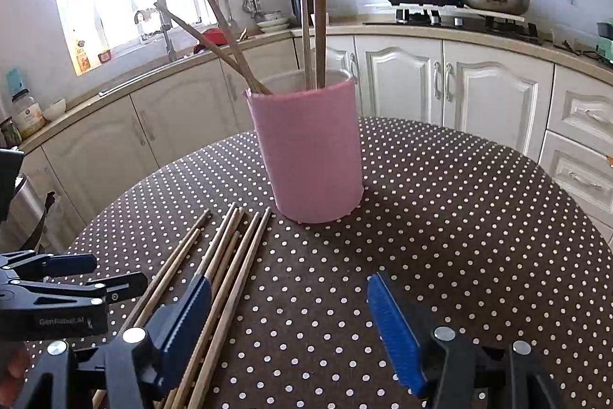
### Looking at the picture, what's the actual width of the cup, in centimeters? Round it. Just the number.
8

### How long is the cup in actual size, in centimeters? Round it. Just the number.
13

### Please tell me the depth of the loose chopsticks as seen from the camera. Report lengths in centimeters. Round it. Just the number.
20

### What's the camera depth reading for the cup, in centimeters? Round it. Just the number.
21

